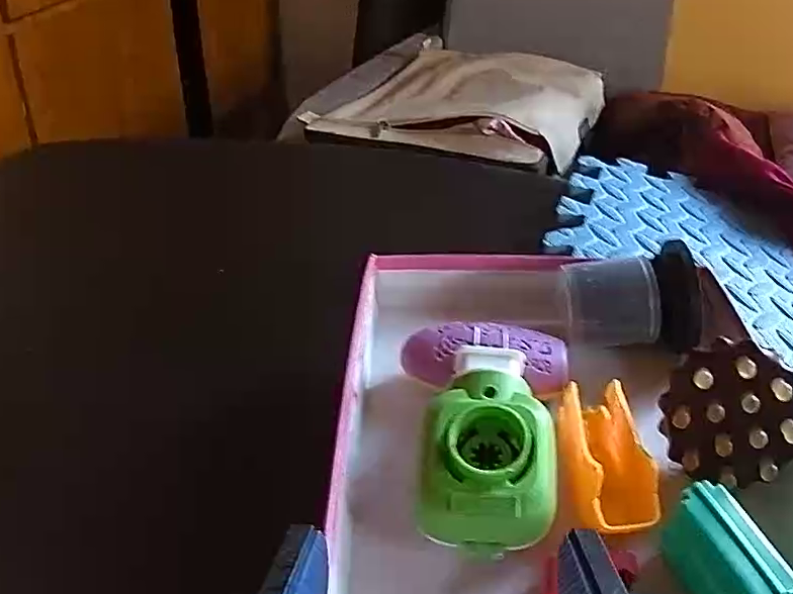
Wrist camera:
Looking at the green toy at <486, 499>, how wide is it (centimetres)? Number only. 4.6
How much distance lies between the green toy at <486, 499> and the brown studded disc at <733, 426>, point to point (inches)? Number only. 4.3
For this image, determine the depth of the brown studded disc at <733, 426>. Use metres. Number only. 0.231
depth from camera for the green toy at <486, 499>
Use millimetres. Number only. 203
